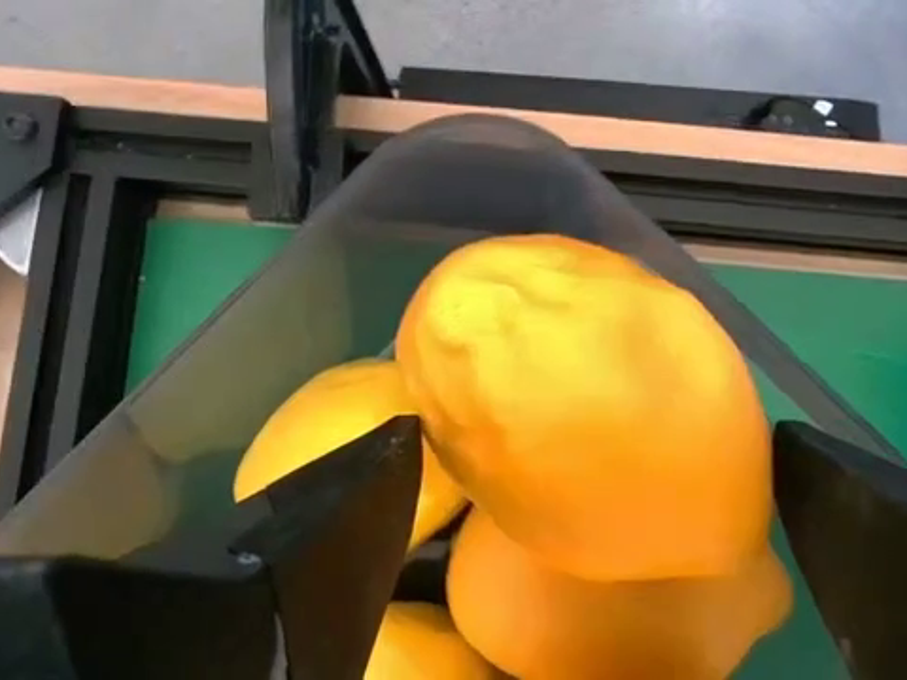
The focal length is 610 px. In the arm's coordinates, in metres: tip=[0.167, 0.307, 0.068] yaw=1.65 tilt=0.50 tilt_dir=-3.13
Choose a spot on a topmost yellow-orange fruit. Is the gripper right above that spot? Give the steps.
Topmost yellow-orange fruit: pixel (581, 408)
Where the gripper would land: (587, 452)
Gap right in the image ≈ -0.004 m
Gap up in the image ≈ 0.006 m
Image right, in the arm's axes = (cos(yaw), sin(yaw)) = (cos(1.65), sin(1.65)) = (-0.079, 0.997)
Image up, in the arm's axes = (-sin(yaw), cos(yaw)) = (-0.997, -0.079)
Move = gap right · image right + gap up · image up = -0.004 · (-0.079, 0.997) + 0.006 · (-0.997, -0.079) = (-0.006, -0.004) m
New position = tip + move = (0.167, 0.307) + (-0.006, -0.004) = (0.161, 0.303) m
Distance to move = √((-0.006)² + (-0.004)²) = 0.007 m
Lined up (within 0.02 m)? 0.007 < 0.02, so yes
